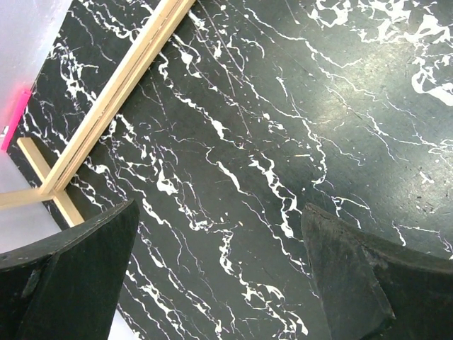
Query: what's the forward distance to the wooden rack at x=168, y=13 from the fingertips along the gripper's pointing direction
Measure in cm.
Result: About 30.7 cm.
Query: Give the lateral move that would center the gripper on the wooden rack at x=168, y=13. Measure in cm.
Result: 6.9 cm to the left or so.
